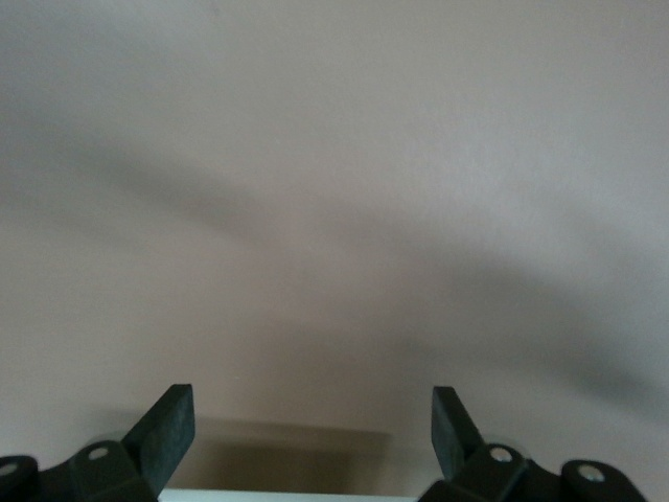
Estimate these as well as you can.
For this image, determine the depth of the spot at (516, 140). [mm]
Roughly 314 millimetres.
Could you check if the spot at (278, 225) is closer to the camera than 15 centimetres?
No.
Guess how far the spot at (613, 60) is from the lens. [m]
Around 0.301 metres.
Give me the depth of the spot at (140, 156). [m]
About 0.291 metres.
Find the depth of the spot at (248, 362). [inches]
14.0 inches from the camera.
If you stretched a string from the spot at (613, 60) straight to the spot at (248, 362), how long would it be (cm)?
Estimated: 37.7 centimetres.
